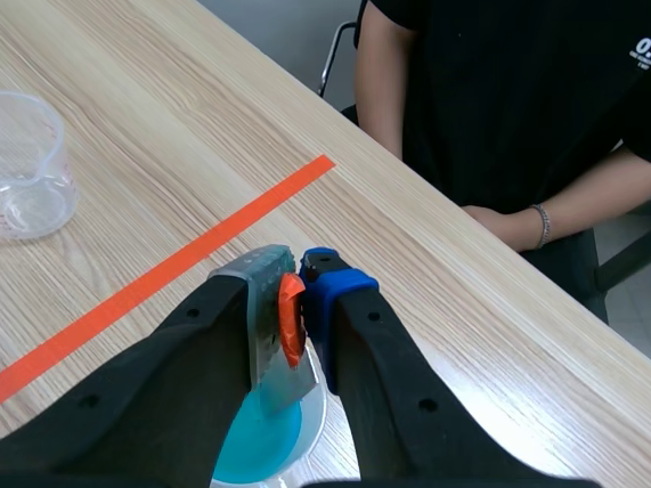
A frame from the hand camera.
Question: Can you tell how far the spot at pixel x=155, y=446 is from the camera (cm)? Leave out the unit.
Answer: 7.1

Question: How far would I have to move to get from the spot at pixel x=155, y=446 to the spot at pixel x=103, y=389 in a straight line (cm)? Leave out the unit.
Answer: 1.3

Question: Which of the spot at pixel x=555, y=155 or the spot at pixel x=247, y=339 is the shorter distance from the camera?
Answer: spot at pixel x=247, y=339

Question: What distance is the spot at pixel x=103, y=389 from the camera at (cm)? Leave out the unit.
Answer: 6.6

